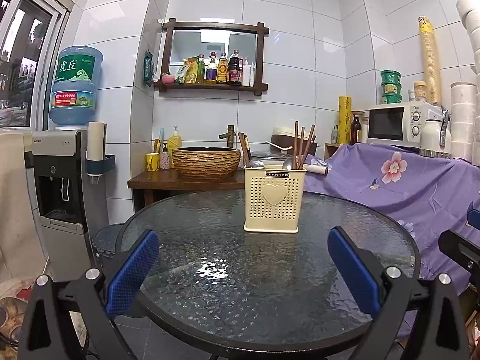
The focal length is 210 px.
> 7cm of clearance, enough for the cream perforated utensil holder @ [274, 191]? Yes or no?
No
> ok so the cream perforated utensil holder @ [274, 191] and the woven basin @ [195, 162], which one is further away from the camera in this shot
I think the woven basin.
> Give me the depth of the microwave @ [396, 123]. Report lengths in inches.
36.5in or so.
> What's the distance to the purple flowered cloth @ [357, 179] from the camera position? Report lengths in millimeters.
Around 1007mm.
